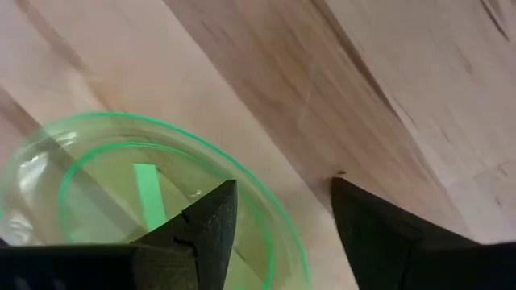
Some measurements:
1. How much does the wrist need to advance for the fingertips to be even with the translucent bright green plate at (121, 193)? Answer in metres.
0.016 m
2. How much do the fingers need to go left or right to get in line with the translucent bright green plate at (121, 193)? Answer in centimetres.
8.1 cm to the left
